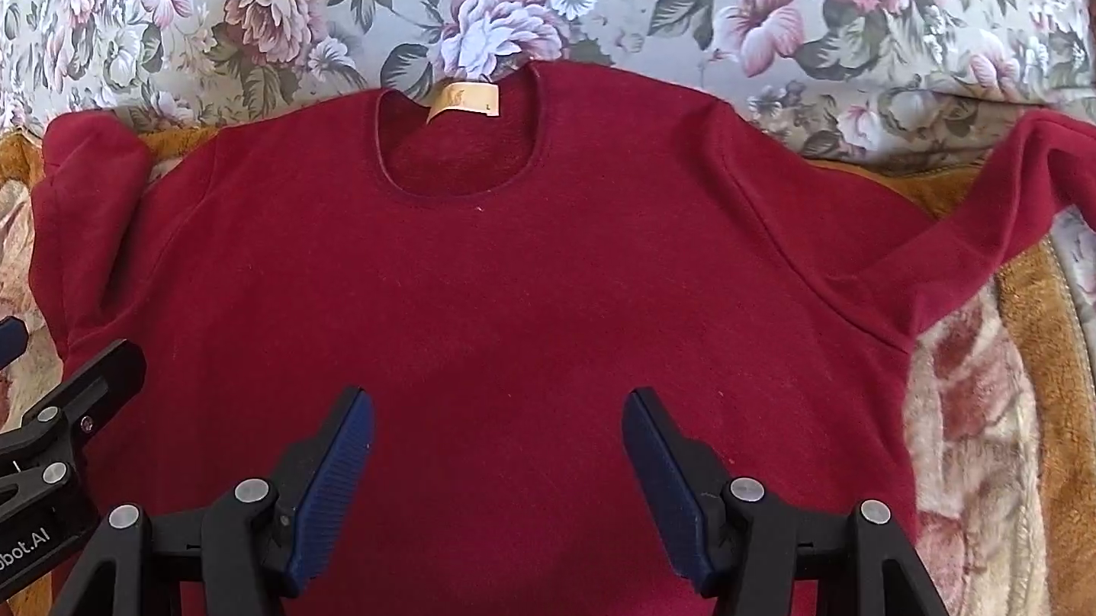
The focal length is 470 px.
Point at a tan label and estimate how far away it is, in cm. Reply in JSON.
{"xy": [480, 98], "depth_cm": 26.1}
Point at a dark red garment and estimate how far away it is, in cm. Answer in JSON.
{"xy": [501, 274], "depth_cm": 19.4}
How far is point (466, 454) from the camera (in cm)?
14.4
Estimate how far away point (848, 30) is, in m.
0.190
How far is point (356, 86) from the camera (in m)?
0.282
